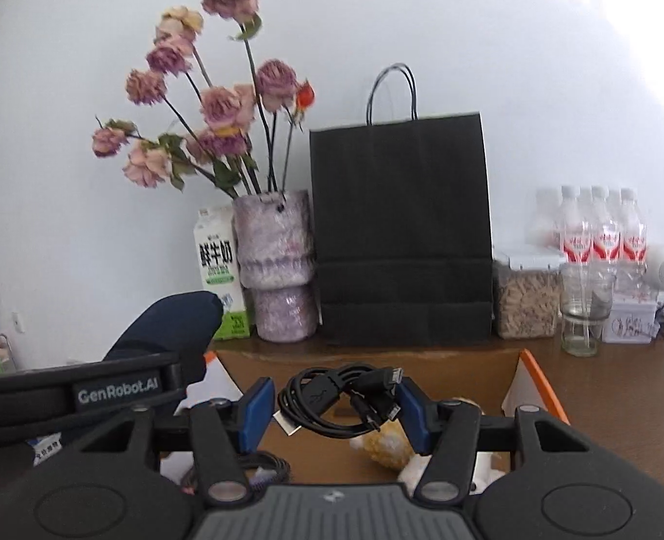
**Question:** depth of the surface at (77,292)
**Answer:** About 88.4 cm.

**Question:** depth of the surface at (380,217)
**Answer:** About 50.9 cm.

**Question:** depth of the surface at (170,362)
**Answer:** About 13.1 cm.

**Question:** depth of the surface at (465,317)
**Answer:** About 49.4 cm.

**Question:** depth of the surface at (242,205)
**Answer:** About 54.7 cm.

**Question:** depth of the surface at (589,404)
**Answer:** About 29.8 cm.

